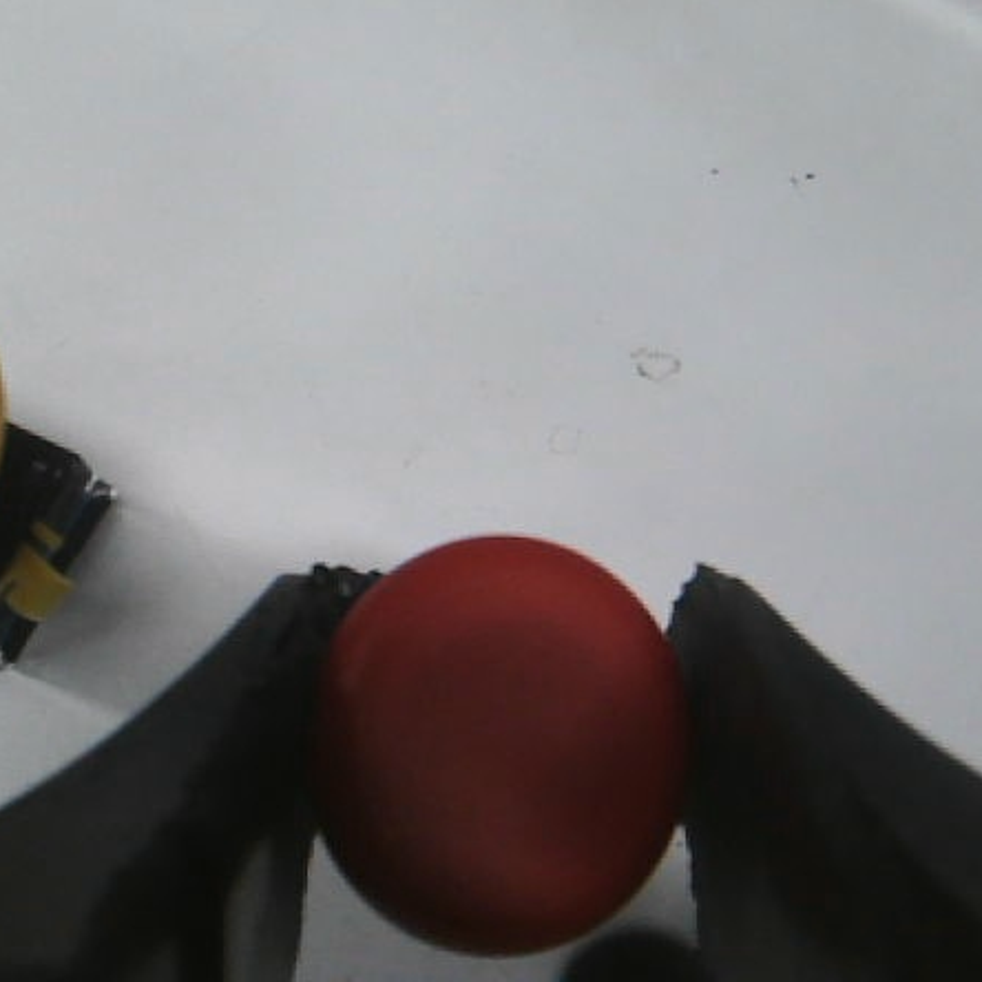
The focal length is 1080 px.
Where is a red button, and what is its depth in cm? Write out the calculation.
Pixel: (503, 726)
Opposite edges: (317, 745), (684, 745)
Span in pixels = 684 - 317 = 367 px
Real span ≈ 3.6 cm
Depth = focal length · real span / span in pixels = 1080 · 3.6 / 367 = 10.6 cm
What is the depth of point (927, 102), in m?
0.233
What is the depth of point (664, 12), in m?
0.225
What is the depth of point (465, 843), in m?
0.099
